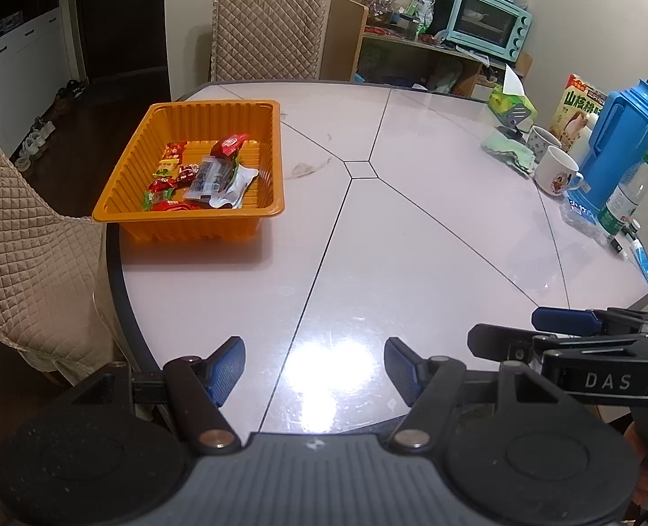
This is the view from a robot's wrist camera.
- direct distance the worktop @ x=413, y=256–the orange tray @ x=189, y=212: 27.3 centimeters
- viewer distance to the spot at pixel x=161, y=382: 8.5 centimeters
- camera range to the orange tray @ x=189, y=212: 31.8 centimeters
